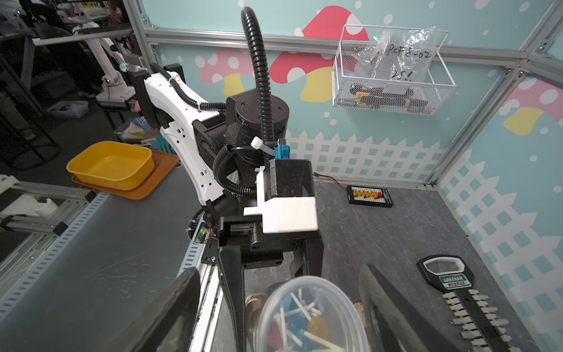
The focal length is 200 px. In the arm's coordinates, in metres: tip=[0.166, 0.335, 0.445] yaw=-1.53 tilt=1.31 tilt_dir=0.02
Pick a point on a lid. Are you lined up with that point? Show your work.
Lid: pixel (311, 314)
Where the gripper would land, going straight down: (276, 297)
Gap right in the image ≈ 0.021 m
Gap up in the image ≈ -0.004 m
Image right, in the arm's axes = (cos(yaw), sin(yaw)) = (cos(-1.53), sin(-1.53)) = (0.041, -0.999)
Image up, in the arm's axes = (-sin(yaw), cos(yaw)) = (0.999, 0.041)
Move = gap right * image right + gap up * image up = 0.021 * (0.041, -0.999) + (-0.004) * (0.999, 0.041) = (-0.003, -0.021) m
New position = tip + move = (0.166, 0.335) + (-0.003, -0.021) = (0.163, 0.314) m
Length of the move = sqrt((-0.003)^2 + (-0.021)^2) = 0.021 m
Lined up (within 0.02 m)? 0.021 >= 0.02, so no
